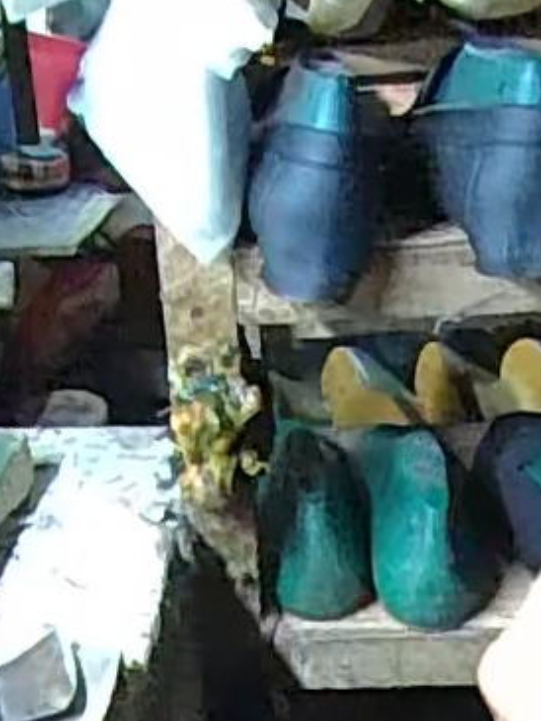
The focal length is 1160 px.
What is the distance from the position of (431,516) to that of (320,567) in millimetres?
81

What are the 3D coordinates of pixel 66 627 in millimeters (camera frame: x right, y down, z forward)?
(-106, 138, 598)

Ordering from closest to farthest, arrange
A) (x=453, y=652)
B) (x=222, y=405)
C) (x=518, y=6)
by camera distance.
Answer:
(x=222, y=405), (x=453, y=652), (x=518, y=6)

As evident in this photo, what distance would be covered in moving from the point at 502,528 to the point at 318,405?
0.52m

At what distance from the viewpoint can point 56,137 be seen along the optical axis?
1.41 m

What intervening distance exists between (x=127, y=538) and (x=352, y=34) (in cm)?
47.7

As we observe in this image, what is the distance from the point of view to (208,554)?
70.9 cm

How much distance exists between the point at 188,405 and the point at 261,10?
0.700 feet

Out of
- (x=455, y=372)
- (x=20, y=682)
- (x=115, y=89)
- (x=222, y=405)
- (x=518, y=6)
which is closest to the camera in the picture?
(x=20, y=682)

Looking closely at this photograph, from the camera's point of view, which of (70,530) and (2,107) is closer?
(70,530)

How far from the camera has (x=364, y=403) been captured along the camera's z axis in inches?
50.28

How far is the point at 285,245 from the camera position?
60.9 centimetres

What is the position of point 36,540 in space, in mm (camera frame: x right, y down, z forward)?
(-138, 106, 680)

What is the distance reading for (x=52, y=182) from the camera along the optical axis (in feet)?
4.39

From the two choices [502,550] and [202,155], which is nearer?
[202,155]

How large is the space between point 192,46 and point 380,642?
387mm

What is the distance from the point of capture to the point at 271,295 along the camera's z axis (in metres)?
0.64

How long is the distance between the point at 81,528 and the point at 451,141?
1.005 feet

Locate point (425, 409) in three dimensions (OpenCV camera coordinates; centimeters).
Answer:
(16.6, 5.3, 125.7)

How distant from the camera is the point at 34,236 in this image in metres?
1.19

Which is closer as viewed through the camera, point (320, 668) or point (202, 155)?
point (202, 155)

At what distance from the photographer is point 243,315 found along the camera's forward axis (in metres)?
0.66

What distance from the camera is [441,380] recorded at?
122.6 cm
